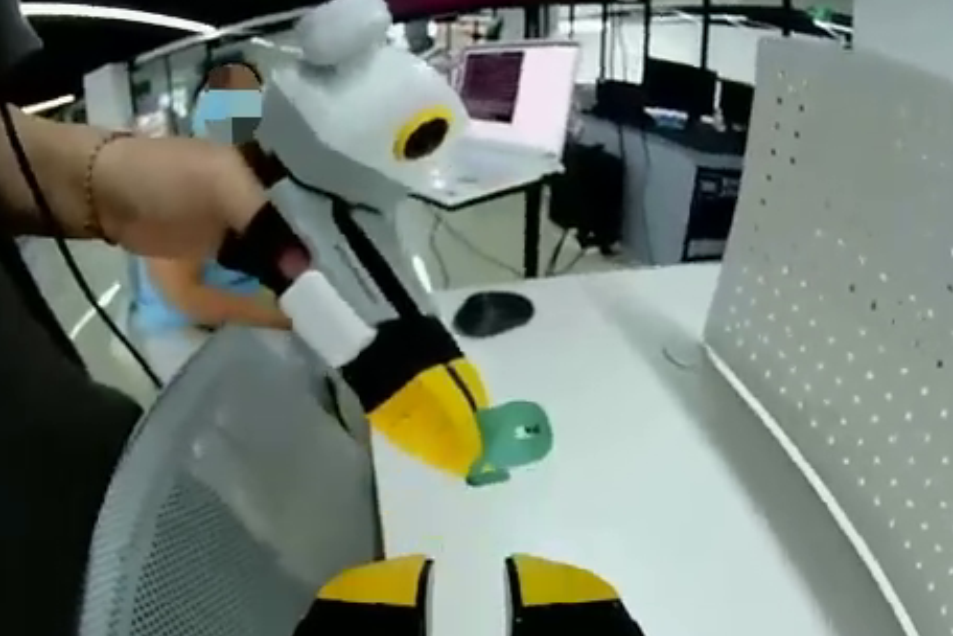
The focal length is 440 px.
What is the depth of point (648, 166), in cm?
229.8
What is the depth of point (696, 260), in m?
2.342
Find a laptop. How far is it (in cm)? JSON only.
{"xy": [513, 95], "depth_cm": 76.5}
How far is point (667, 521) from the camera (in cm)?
31.5
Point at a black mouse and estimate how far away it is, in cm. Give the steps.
Position in the image: (492, 310)
Edges: (456, 314), (533, 314)
Size in pixels = 533 − 456 = 77 px
Real size ≈ 9.6 cm
Depth = focal length × real size / size in pixels = 440 × 9.6 / 77 = 54.9 cm
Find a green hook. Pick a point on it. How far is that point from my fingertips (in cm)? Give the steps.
Where the fingertips would meet: at (504, 531), depth ≈ 12.8 cm
Green hook: at (515, 440), depth ≈ 16.2 cm
Ahead = object depth − fingertip depth = 16.2 − 12.8 = 3.4 cm
Right of the fingertips ≈ 0.6 cm
Down from the fingertips ≈ -2.2 cm
Distance = √(ahead² + right² + down²) = √(3.4² + 0.6² + (-2.2)²) = 4.1 cm
